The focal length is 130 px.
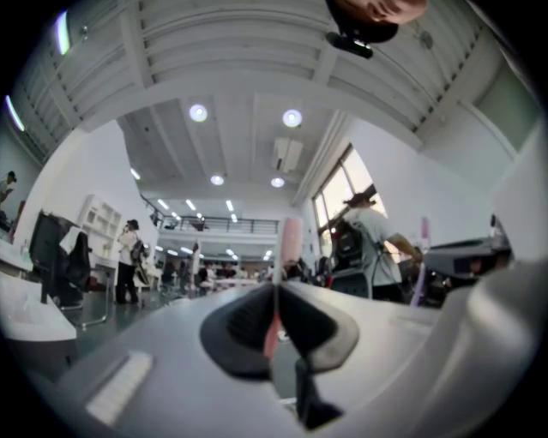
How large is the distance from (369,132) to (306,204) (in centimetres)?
426.4

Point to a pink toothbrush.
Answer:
[291,243]

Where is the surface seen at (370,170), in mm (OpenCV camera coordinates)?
(2139, -1083, 2355)

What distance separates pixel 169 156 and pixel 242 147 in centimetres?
338.9

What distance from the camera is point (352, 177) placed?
3391 mm

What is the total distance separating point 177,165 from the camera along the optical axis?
486.6cm

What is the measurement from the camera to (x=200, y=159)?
5.02 meters

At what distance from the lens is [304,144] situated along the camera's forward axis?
469.4 cm

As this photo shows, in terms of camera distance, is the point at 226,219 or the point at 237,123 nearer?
the point at 237,123

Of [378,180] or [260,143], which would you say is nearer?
[378,180]

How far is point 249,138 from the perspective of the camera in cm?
458.1

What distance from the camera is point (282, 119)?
3865mm

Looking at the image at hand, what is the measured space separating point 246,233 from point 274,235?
126.8 cm

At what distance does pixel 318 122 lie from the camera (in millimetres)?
3814

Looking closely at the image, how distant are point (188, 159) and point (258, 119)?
3.68 m

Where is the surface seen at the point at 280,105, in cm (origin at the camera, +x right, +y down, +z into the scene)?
(22.3, -373.9, 344.1)

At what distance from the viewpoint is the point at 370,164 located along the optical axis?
7.658 feet

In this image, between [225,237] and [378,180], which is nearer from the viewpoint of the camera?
[378,180]
